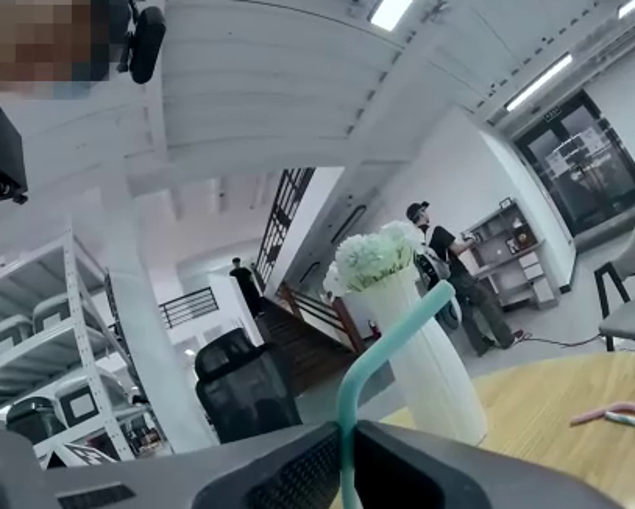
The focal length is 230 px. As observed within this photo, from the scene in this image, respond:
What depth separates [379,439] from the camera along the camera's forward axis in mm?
71

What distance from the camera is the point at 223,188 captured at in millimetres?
4110

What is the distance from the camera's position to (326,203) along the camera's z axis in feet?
12.225

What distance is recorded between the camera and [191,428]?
3.503 ft

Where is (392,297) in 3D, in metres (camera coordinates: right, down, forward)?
(0.088, 0.049, 0.265)

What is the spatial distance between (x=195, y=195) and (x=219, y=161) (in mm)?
2112

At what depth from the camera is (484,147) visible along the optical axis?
8.696ft

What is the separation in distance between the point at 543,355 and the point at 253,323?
3.569 m

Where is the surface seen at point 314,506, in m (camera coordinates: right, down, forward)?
(-0.005, 0.094, 0.058)

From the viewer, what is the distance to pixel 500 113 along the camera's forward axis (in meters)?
3.162

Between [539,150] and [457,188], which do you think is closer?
[457,188]

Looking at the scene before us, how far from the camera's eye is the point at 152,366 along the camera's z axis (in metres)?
1.173

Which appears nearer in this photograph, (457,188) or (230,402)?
(230,402)

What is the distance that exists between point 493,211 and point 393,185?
182.8 cm

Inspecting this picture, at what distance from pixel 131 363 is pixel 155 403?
11.32 inches

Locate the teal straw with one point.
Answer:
[384,341]

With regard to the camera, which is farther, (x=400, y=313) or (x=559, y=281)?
(x=559, y=281)

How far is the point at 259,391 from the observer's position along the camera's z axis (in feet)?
3.110
